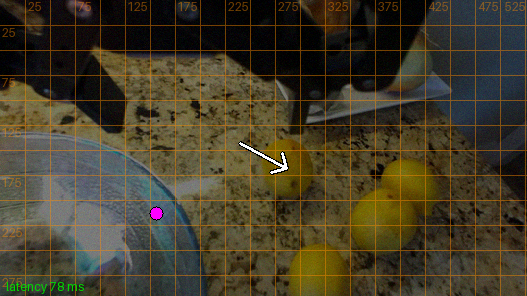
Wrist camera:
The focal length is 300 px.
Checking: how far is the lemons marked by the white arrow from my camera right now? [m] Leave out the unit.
0.318
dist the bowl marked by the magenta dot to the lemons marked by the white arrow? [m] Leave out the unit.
0.138
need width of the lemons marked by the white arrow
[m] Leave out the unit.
0.056
